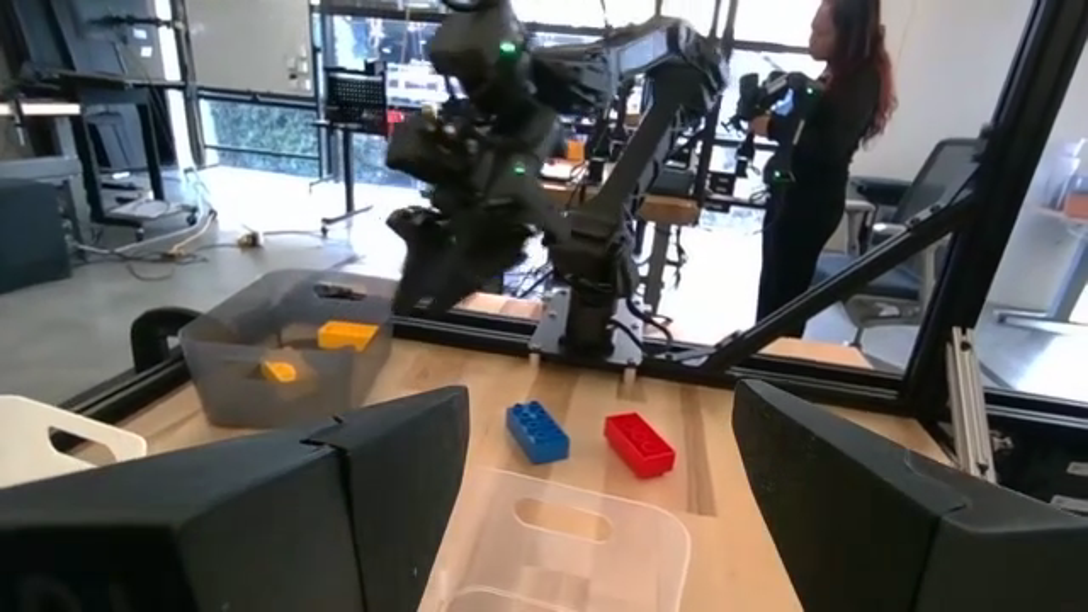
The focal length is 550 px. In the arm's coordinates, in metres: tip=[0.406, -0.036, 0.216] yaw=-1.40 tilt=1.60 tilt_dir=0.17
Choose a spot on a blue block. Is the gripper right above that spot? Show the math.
Blue block: at (538, 434)
Going straight down, the gripper lands: below the image
Error right in the image ~ 0.001 m
Error up in the image ~ 0.313 m
Image right, in the arm's axes = (cos(yaw), sin(yaw)) = (cos(-1.40), sin(-1.40)) = (0.170, -0.985)
Image up, in the arm's axes = (-sin(yaw), cos(yaw)) = (0.985, 0.170)
Move = error right * image right + error up * image up = 0.001 * (0.170, -0.985) + 0.313 * (0.985, 0.170) = (0.308, 0.052) m
New position = tip + move = (0.406, -0.036) + (0.308, 0.052) = (0.714, 0.016) m
Length of the move = sqrt(0.308**2 + 0.052**2) = 0.312 m
Lined up (within 0.02 m)? 0.312 >= 0.02, so no
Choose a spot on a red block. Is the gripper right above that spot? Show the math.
Red block: at (636, 442)
Going straight down, the gripper lands: below the image
Error right in the image ~ 0.087 m
Error up in the image ~ 0.315 m
Image right, in the arm's axes = (cos(yaw), sin(yaw)) = (cos(-1.40), sin(-1.40)) = (0.170, -0.985)
Image up, in the arm's axes = (-sin(yaw), cos(yaw)) = (0.985, 0.170)
Move = error right * image right + error up * image up = 0.087 * (0.170, -0.985) + 0.315 * (0.985, 0.170) = (0.325, -0.032) m
New position = tip + move = (0.406, -0.036) + (0.325, -0.032) = (0.731, -0.068) m
Length of the move = sqrt(0.325**2 + (-0.032)**2) = 0.327 m
Lined up (within 0.02 m)? 0.327 >= 0.02, so no
